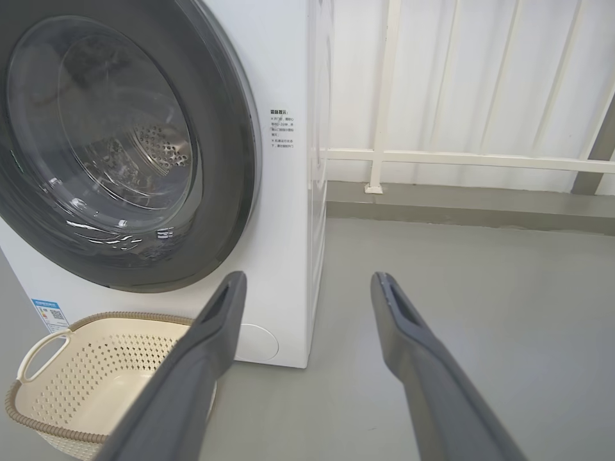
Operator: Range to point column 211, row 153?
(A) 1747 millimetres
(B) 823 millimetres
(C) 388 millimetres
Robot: C
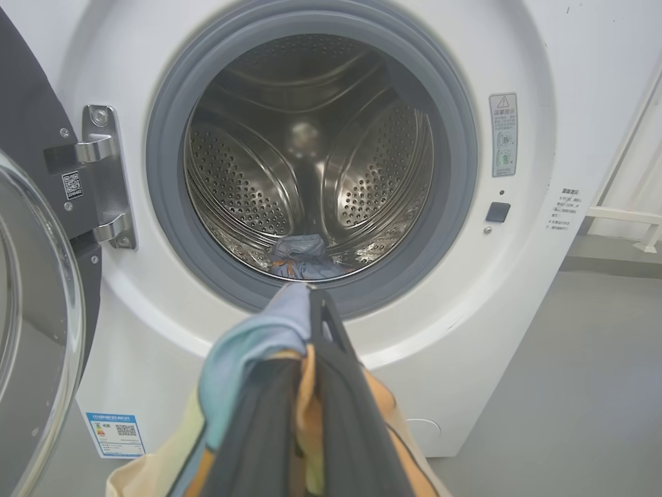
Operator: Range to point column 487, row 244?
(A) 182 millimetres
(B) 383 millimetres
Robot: B
